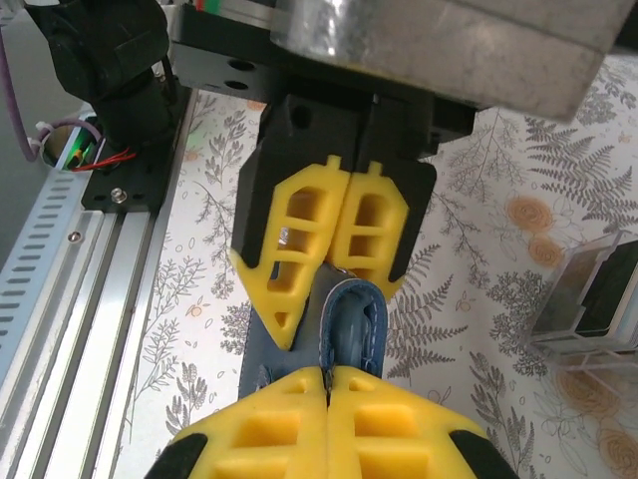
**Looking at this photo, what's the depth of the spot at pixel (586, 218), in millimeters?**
About 341 millimeters from the camera.

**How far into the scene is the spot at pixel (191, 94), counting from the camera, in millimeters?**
450 millimeters, roughly.

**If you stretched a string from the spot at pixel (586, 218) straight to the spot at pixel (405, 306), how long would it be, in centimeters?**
It's about 19.0 centimeters.

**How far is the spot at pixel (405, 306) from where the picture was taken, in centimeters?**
Somewhere near 29.5 centimeters.

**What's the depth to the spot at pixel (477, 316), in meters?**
I'd say 0.290 meters.

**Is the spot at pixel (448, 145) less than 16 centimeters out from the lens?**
no

